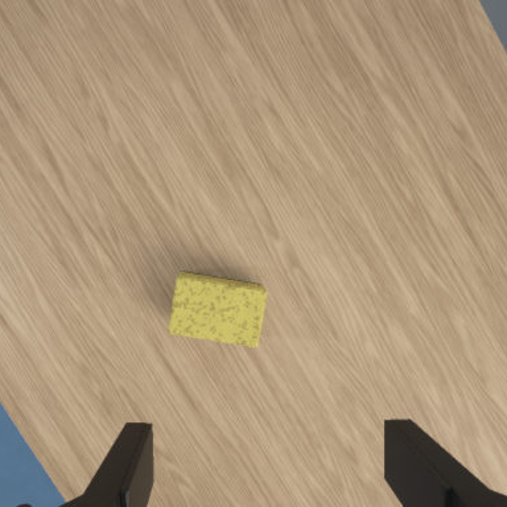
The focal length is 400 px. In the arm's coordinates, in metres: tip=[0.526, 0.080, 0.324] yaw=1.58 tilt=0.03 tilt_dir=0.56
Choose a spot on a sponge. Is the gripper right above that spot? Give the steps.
Sponge: at (218, 309)
Spot straight below the gripper: (235, 311)
Gap right in the picture ≈ -0.016 m
Gap up in the picture ≈ 0.002 m
Picture right, in the arm's axes = (cos(yaw), sin(yaw)) = (cos(1.58), sin(1.58)) = (-0.009, 1.000)
Picture up, in the arm's axes = (-sin(yaw), cos(yaw)) = (-1.000, -0.009)
Move = gap right · picture right + gap up · picture up = -0.016 · (-0.009, 1.000) + 0.002 · (-1.000, -0.009) = (-0.002, -0.016) m
Target = tip + move = (0.526, 0.080) + (-0.002, -0.016) = (0.524, 0.064) m
Distance to move = √((-0.002)² + (-0.016)²) = 0.016 m
Lined up (within 0.02 m)? 0.016 < 0.02, so yes
